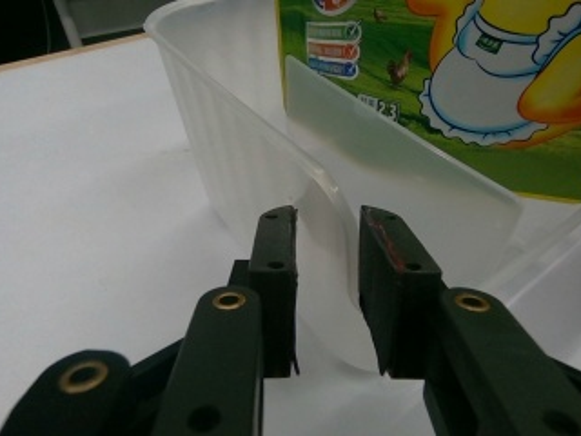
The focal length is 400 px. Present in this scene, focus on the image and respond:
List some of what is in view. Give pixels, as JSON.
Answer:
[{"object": "translucent wall", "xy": [331, 246]}]

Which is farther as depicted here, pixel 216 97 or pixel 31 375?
pixel 31 375

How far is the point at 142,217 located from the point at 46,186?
0.065m

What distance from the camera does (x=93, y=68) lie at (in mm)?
322

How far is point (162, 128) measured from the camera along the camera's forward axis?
10.27 inches

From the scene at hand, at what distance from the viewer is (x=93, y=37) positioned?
4.762ft

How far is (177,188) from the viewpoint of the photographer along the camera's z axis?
219 mm

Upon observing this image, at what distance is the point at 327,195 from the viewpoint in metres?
0.083

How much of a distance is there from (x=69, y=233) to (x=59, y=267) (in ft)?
0.072

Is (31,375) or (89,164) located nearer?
(31,375)

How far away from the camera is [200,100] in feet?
0.425

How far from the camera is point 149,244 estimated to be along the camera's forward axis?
190 millimetres

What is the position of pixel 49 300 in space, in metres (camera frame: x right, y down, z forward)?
(-0.103, 0.035, 0.167)

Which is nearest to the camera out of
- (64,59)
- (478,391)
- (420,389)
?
(478,391)

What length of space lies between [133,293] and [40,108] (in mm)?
189

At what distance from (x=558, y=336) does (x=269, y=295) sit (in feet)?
0.483

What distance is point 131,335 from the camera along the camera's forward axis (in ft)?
0.515

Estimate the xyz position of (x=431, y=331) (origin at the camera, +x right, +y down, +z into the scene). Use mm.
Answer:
(25, 20, 69)
